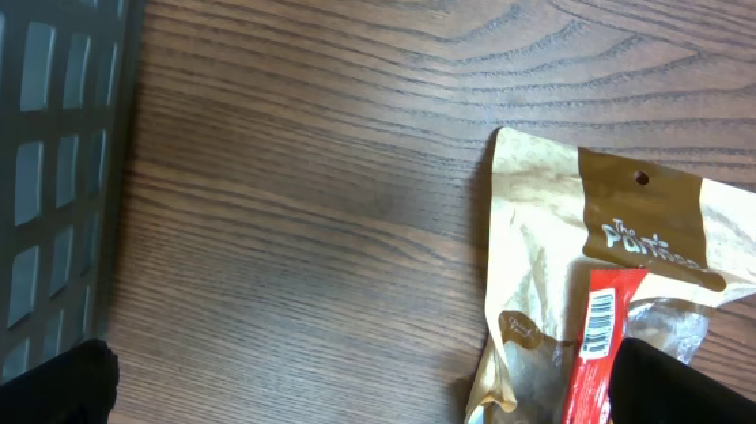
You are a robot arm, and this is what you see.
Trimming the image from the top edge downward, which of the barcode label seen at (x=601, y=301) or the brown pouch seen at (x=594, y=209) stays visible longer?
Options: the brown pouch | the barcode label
the barcode label
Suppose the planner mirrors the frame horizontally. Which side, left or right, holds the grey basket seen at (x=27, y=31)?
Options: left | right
right
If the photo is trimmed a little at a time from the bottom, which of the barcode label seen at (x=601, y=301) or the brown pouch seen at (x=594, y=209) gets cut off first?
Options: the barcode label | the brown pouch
the barcode label
